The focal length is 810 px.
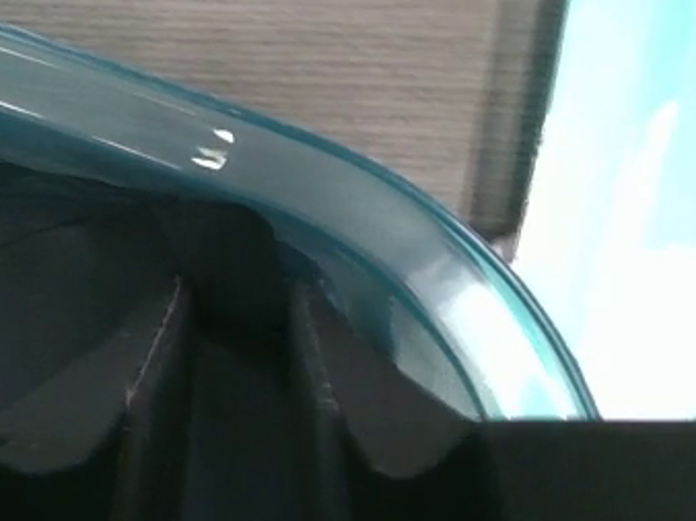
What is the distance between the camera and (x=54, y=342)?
15.0 centimetres

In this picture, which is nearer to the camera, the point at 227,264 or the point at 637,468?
the point at 637,468

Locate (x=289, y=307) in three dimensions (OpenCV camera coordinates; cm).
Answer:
(-1.1, 0.8, 14.3)

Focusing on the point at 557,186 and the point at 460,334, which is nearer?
the point at 460,334

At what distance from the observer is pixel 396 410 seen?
9.0cm

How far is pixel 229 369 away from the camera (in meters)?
0.147

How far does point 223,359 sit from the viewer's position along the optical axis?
5.79 inches

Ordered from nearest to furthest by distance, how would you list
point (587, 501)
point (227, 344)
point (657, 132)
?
1. point (587, 501)
2. point (227, 344)
3. point (657, 132)

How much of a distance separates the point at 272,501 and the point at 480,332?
0.190ft

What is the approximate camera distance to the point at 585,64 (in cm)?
17.7

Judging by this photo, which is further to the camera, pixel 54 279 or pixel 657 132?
pixel 657 132

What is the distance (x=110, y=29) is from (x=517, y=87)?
0.100m

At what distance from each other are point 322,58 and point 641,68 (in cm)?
7.1

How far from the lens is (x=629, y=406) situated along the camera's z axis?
0.640 feet

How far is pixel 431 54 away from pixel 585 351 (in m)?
0.077

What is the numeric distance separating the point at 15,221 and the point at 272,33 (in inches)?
3.02

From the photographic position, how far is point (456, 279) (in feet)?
0.402

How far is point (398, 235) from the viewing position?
0.398 feet

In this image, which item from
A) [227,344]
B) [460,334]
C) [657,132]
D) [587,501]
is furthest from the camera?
[657,132]

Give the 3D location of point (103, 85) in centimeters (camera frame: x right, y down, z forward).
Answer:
(-3.6, -2.6, 11.3)

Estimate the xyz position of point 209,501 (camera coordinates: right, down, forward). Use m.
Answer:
(-0.027, 0.046, 0.154)

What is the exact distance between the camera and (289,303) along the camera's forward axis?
13.7cm
